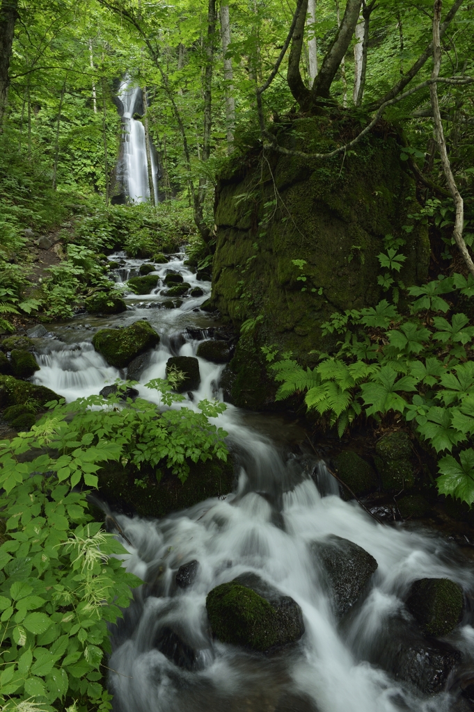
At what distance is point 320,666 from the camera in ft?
10.00

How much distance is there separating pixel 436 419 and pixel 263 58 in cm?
677

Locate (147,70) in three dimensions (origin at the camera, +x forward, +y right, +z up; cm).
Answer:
(1173, -291, 933)

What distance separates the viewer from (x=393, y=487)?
14.1 ft

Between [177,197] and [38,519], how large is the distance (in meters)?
26.4

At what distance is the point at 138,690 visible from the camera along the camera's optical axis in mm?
2830

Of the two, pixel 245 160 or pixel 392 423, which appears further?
pixel 245 160

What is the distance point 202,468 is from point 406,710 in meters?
2.70

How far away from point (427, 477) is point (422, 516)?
0.45m

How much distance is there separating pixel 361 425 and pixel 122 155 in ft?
90.3

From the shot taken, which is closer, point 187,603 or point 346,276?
point 187,603

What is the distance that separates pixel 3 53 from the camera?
913 centimetres

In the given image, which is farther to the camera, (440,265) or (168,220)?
(168,220)

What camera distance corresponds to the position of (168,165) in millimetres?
26250

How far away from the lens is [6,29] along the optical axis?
9.06 meters

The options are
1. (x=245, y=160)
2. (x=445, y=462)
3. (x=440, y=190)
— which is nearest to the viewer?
(x=445, y=462)

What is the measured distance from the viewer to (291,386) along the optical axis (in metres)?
4.75

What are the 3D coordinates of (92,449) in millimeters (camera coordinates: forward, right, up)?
(2514, -1008, -655)

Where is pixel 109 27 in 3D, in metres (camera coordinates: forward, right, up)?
(11.96, -4.24, 10.95)

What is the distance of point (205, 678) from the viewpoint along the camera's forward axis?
2.88 meters

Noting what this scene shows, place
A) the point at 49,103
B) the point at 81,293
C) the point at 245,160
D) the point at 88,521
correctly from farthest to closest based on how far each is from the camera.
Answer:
the point at 49,103 → the point at 81,293 → the point at 245,160 → the point at 88,521

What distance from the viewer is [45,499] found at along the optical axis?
2.43 metres

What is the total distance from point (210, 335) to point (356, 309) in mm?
3276
